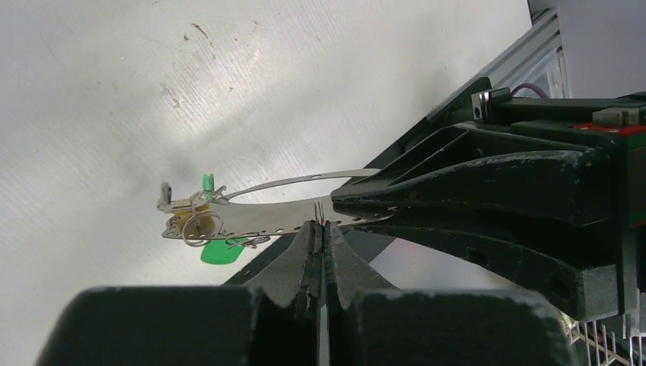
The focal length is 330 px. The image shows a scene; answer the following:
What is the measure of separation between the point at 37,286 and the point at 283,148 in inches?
10.49

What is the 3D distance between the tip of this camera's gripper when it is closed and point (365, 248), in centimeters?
33.8

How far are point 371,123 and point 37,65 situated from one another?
341mm

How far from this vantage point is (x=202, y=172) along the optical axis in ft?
1.136

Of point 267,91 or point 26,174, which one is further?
point 267,91

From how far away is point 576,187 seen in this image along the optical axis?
0.093 m

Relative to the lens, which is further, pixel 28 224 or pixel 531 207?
pixel 28 224

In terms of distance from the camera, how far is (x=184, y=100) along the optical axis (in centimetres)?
32.5

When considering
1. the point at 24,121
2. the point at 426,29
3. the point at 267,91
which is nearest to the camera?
the point at 24,121

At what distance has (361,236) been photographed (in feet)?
1.536

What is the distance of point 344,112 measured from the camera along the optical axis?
0.416 meters

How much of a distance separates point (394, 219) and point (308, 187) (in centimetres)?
25.3

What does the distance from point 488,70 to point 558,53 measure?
0.194 meters

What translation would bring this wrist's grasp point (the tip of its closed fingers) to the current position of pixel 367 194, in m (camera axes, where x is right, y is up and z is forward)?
(0.021, 0.014, 0.016)

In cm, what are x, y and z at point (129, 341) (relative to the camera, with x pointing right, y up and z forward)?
(-1.8, -1.4, 3.0)

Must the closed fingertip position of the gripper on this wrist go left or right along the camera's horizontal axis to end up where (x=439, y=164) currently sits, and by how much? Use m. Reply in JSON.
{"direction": "right", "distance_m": 0.058}

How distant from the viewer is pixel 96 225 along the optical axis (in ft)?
1.014

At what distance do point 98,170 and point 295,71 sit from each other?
0.725 ft

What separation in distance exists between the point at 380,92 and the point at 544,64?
1.221 ft

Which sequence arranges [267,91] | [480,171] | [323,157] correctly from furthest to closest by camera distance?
1. [323,157]
2. [267,91]
3. [480,171]

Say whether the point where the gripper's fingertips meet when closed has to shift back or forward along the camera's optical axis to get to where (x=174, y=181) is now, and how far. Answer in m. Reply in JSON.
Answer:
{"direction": "forward", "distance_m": 0.185}

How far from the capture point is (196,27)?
0.318 metres

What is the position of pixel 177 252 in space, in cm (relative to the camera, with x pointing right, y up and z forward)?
(-16.0, -7.0, 34.9)

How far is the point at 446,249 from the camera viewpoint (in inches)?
5.86

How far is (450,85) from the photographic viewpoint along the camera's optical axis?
1.624 ft

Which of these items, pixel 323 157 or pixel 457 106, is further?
pixel 457 106

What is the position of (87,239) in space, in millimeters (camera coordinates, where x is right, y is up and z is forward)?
(-226, -50, 308)
